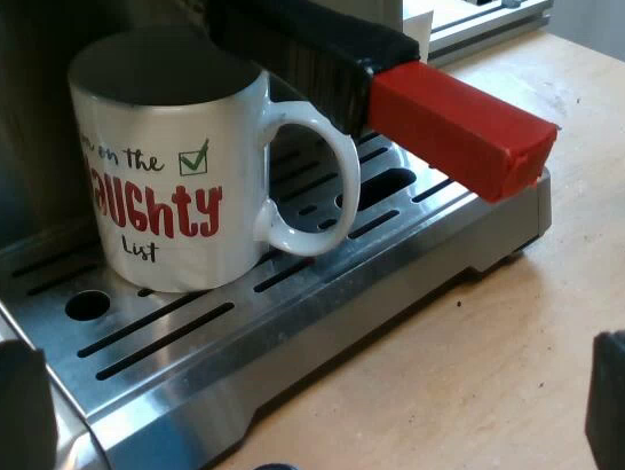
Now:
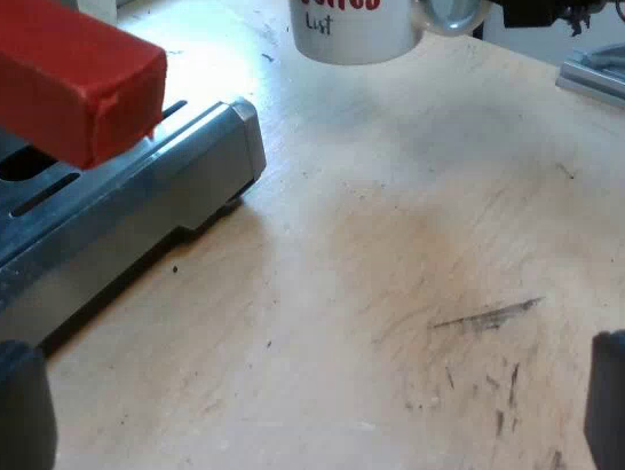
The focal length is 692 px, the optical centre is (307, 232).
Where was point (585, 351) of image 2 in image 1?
out of view
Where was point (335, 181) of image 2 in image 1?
[617, 248]
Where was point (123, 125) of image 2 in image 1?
[524, 175]
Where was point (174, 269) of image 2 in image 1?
[458, 304]
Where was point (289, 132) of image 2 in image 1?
[572, 197]
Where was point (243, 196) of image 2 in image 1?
[524, 250]
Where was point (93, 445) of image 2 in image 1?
[386, 433]
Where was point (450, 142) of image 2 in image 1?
out of view
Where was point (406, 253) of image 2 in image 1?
out of view
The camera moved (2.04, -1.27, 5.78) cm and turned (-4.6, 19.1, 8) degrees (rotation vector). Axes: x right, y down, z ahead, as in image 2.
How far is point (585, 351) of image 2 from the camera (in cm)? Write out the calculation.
Match in image 1: out of view, so can't triangulate
Depth by eye ≈ 34.0 cm
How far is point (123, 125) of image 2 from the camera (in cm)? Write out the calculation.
Match in image 1: (524, 175)
Lens distortion: small
Without the rotation = (524, 175) rotated by (4.6, -19.1, -8) degrees = (275, 109)
Disparity in x = 275 − 123 = 152 px
Pixels from centre = 275 − 307 = -32 px
Depth = (focal length × move right − pixels from centre × move ahead) / disparity = (692 × 2.04 − (-32) × 5.78) / 152 = (1411.68 − (-184.96)) / 152 = 1596.64 / 152 = 10.5 cm
